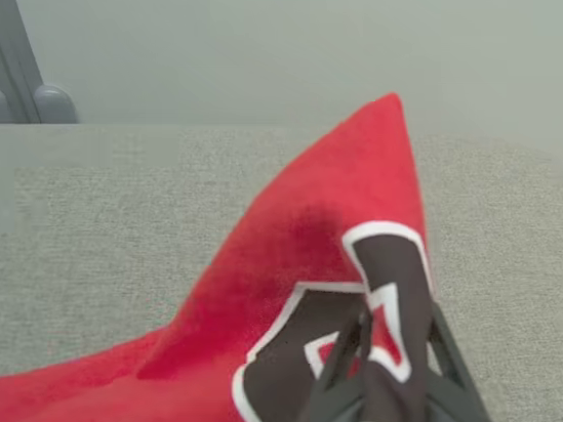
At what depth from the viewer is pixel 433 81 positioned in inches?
26.08

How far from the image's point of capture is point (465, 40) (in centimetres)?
62.7

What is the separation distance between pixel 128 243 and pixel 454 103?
0.53 m

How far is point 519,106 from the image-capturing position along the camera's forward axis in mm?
688

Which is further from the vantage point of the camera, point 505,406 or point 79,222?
point 79,222

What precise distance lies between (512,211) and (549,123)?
1.510ft

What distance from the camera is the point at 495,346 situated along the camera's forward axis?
0.24 m

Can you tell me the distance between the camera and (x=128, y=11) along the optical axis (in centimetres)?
61.0

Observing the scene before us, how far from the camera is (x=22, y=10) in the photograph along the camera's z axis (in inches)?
24.06

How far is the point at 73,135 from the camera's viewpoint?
37.7cm

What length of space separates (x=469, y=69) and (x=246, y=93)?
287 mm

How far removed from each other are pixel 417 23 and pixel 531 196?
0.34 metres

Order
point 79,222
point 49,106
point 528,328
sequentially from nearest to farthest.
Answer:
1. point 528,328
2. point 79,222
3. point 49,106

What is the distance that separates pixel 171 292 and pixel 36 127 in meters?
0.19

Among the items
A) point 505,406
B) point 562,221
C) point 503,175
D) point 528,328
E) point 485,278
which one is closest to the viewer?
point 505,406

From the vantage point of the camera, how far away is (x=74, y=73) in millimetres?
658

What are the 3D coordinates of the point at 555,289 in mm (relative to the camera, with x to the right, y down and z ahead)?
(162, 45, 276)

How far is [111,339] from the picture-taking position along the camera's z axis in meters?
0.24

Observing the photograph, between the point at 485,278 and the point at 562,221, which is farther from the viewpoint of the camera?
the point at 562,221

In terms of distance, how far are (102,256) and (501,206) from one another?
25.2cm

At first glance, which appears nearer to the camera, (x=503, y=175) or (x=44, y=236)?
(x=44, y=236)

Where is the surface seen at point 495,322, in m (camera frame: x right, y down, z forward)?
(0.115, 0.059, 0.255)

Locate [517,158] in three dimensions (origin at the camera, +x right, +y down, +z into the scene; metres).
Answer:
(0.192, -0.045, 0.395)
